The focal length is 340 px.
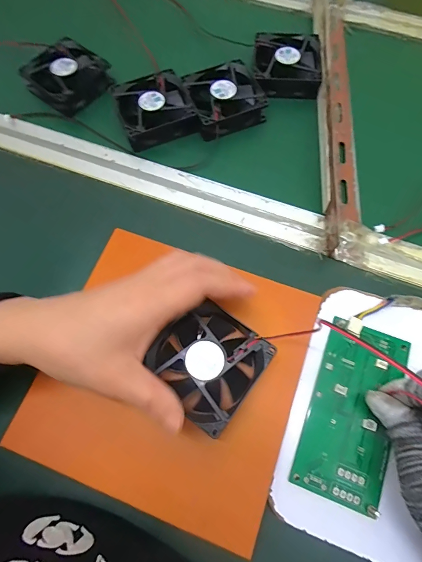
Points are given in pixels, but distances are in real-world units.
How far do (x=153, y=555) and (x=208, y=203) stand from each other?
0.30 metres

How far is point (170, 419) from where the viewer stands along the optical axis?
0.20m

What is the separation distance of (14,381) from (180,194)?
0.24 metres

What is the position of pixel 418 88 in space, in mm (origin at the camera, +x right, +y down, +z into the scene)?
(289, -269, 469)

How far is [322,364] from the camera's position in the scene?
279 mm

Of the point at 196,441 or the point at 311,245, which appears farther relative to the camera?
the point at 311,245

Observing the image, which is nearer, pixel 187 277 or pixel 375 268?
pixel 187 277

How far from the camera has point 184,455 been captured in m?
0.27

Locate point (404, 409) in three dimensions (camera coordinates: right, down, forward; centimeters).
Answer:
(13.7, 9.1, 23.8)

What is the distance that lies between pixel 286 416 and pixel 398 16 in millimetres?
532

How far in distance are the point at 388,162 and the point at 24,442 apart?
23.22 inches

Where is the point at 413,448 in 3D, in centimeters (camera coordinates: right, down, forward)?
(13.2, 11.0, 22.0)

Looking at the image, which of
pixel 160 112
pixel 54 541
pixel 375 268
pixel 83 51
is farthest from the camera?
pixel 83 51

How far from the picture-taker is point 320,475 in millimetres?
250

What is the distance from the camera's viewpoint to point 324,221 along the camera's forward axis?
342 millimetres

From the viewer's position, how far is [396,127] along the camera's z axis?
0.50 m

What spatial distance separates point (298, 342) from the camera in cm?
28.5

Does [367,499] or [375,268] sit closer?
[367,499]

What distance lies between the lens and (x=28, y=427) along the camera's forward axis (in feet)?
0.87

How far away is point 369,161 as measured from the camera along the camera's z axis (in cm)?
53.3

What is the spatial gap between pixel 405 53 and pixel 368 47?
50mm

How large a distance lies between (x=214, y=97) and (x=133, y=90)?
0.314 feet

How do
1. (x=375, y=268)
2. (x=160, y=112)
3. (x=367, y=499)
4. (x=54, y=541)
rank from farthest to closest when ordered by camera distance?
1. (x=160, y=112)
2. (x=375, y=268)
3. (x=367, y=499)
4. (x=54, y=541)
